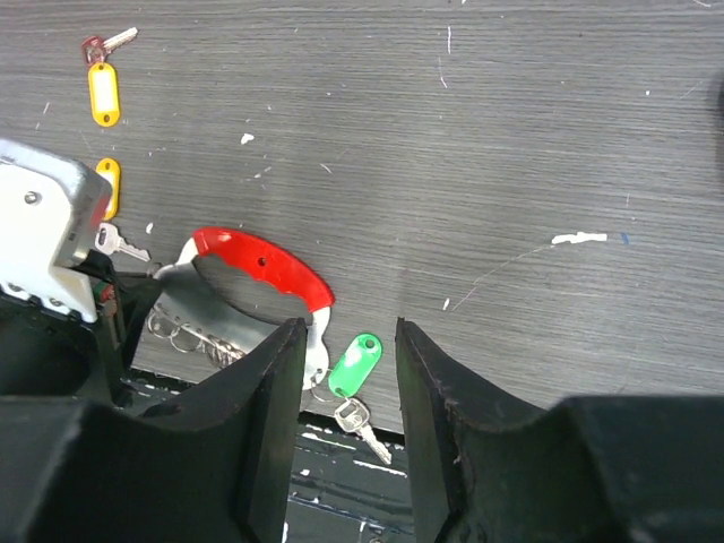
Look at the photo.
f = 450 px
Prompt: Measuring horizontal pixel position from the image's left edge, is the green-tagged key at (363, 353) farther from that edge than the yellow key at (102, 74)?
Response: yes

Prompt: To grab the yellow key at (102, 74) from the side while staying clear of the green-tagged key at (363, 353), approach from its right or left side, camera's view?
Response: left

